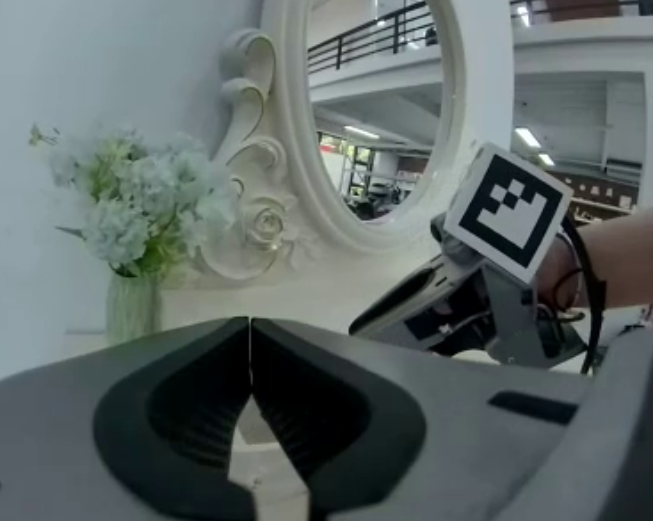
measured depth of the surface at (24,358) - 23.2 centimetres.
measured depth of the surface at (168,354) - 7.7 centimetres.
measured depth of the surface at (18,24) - 8.6 centimetres.
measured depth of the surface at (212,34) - 22.9 centimetres.
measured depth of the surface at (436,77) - 274.1 centimetres.
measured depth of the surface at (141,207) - 14.6 centimetres.
